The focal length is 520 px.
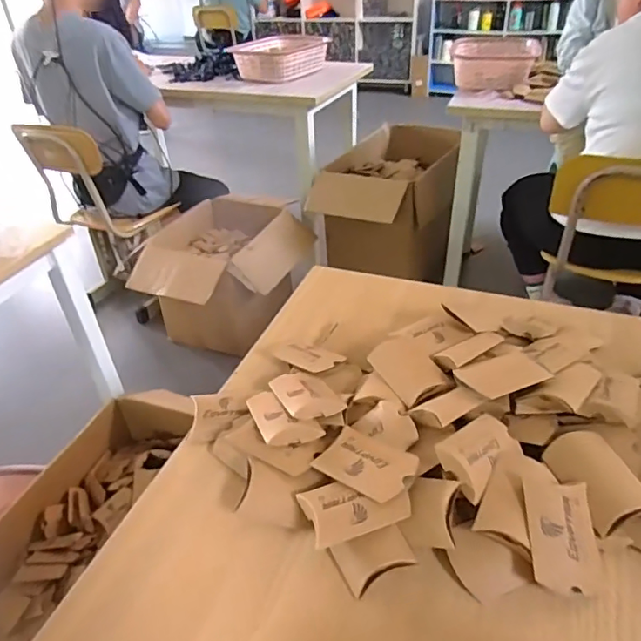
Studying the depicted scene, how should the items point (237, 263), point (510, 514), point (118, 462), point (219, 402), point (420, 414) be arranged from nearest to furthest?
1. point (510, 514)
2. point (420, 414)
3. point (219, 402)
4. point (118, 462)
5. point (237, 263)

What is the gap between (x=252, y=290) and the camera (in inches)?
62.49

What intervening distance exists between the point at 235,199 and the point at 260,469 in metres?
1.595

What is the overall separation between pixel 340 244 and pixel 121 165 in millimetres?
810

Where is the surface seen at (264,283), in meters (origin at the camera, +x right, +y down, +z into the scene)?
(-0.180, -0.119, 1.659)

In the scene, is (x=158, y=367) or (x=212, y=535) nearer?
(x=212, y=535)

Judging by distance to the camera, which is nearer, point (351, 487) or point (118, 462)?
point (351, 487)

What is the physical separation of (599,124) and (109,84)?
1.406 meters

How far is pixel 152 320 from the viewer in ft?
6.561

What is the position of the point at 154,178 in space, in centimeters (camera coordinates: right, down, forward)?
(-59.0, -50.3, 183.8)

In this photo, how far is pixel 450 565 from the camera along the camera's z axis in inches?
16.19

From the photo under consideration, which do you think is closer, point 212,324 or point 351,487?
point 351,487

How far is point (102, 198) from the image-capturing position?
171.1 centimetres

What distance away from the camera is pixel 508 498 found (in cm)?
42.5

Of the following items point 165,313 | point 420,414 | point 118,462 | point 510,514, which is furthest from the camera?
point 165,313

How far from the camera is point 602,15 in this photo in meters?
1.668

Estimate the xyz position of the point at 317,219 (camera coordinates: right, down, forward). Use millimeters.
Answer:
(-11, -375, 1930)

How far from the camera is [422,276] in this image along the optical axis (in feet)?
6.165

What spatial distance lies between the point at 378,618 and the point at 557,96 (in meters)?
1.274

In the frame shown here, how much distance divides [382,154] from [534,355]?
6.044 feet

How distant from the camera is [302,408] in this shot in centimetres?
50.5

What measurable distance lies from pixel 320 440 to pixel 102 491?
75.4 centimetres

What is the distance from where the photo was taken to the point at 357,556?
417 millimetres
